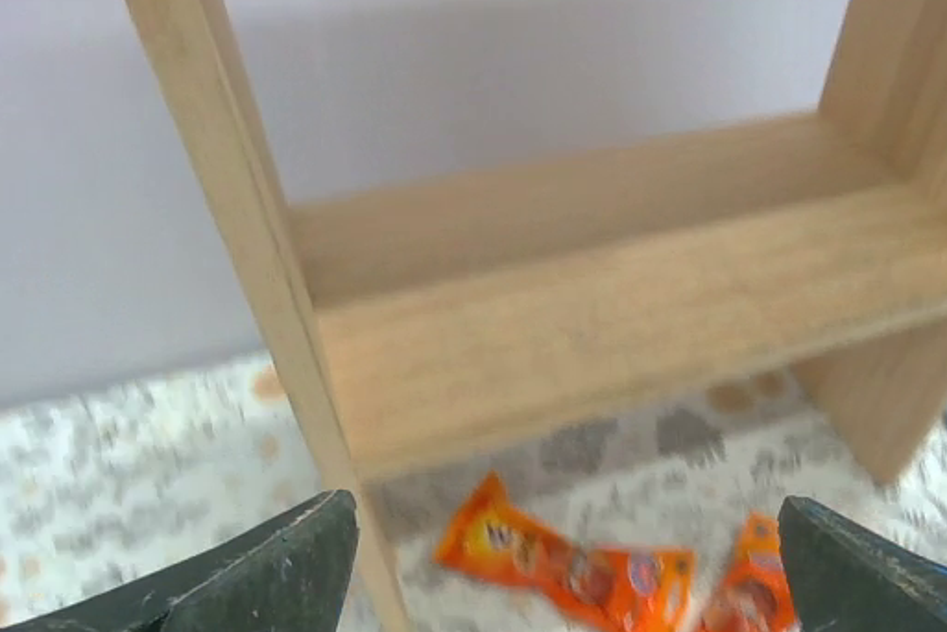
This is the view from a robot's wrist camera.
Measured from the fingertips, the orange snack packet at (630,592) is 341 millimeters away.
